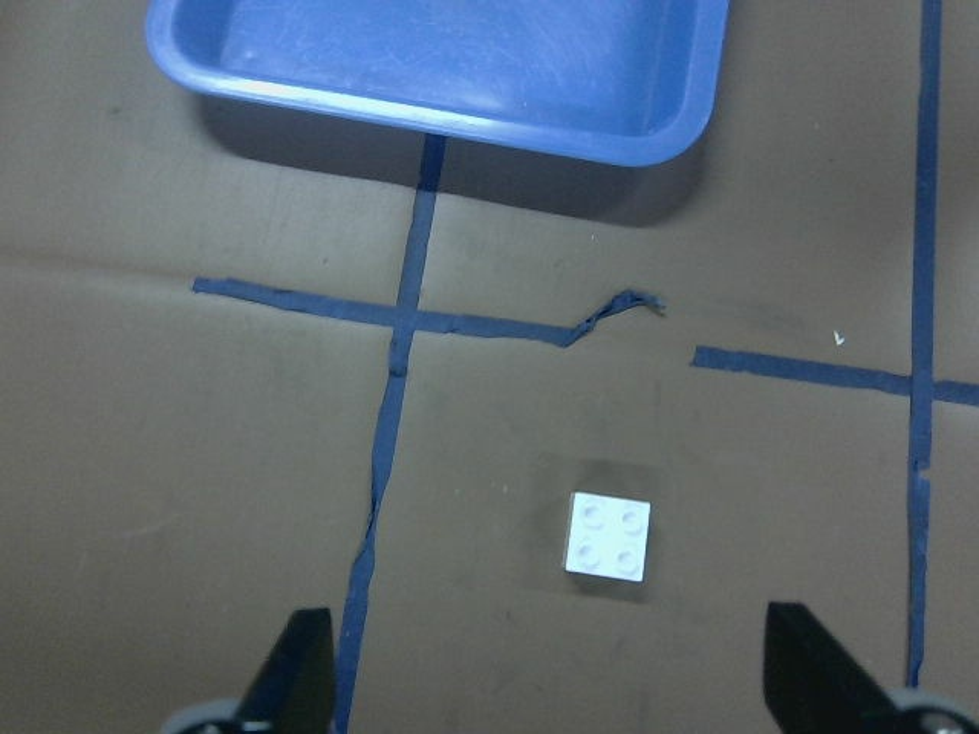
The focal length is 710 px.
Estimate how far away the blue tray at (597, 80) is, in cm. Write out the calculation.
Actual size ≈ 24.1 cm
Opposite edges: (181, 82), (715, 82)
Size in pixels = 715 − 181 = 534 px
Distance from the camera = focal length × actual size / size in pixels = 710 × 24.1 / 534 = 32.0 cm
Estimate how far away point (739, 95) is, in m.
0.352
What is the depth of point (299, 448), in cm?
32.3
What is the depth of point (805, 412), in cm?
32.3
